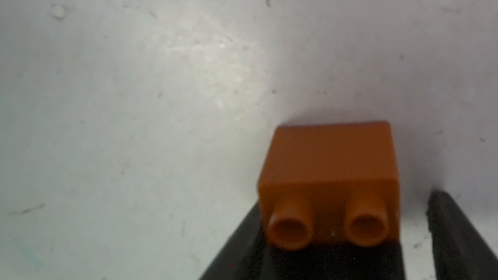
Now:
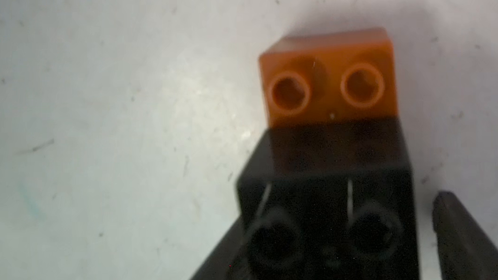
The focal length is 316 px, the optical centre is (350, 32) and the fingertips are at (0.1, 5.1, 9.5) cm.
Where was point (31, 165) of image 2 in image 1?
[23, 224]
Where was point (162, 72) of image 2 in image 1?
[151, 150]
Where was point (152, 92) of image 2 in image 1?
[143, 168]
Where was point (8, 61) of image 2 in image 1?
out of view
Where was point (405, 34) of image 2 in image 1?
[409, 125]
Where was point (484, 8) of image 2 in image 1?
[495, 105]
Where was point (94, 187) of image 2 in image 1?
[92, 243]
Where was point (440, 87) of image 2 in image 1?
[440, 173]
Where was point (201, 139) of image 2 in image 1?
[197, 208]
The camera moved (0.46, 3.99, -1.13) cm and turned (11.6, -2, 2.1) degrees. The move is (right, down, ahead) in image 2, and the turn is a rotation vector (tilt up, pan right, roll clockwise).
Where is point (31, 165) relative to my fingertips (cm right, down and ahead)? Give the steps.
In image 1: (23, 224)
Lens distortion: small
With the camera's turn undone = (23, 224) rotated by (-11.6, 2, -2.1) degrees = (3, 329)
Parallax in y = 329 - 165 = 164 px
Pixels from centre = 329 - 32 = 297 px
Depth = (focal length × move down - pixels from centre × move ahead) / parallax = (316 × 3.99 - 297 × (-1.13)) / 164 = (1260.84 - (-335.61)) / 164 = 1596.45 / 164 = 9.7 cm
Right of the camera ≈ -9.8 cm
Down from the camera ≈ 3.9 cm
From the fingertips = (right, down, depth) - fingertips = (-9.8, 3.9, 9.7) - (0.1, 5.1, 9.5) = (-9.9, -1.2, 0.2) cm
Between the fingers? no
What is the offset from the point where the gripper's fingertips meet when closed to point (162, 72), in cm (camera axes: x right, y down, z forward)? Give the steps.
In image 1: (151, 150)
Lens distortion: small
With the camera's turn undone = (151, 150) rotated by (-11.6, 2, -2.1) degrees = (152, 234)
Parallax in y = 234 - 72 = 162 px
Pixels from centre = 234 - 32 = 202 px
Depth = (focal length × move down - pixels from centre × move ahead) / parallax = (316 × 3.99 - 202 × (-1.13)) / 162 = (1260.84 - (-228.26)) / 162 = 1489.1 / 162 = 9.2 cm
Right of the camera = (x - centre x) × depth / focal length = (162 - 350) × 9.2 / 316 = -5.5 cm
Down from the camera = (y - centre y) × depth / focal length = (72 - 32) × 9.2 / 316 = 1.2 cm
From the fingertips = (right, down, depth) - fingertips = (-5.5, 1.2, 9.2) - (0.1, 5.1, 9.5) = (-5.6, -3.9, -0.3) cm
Between the fingers? no
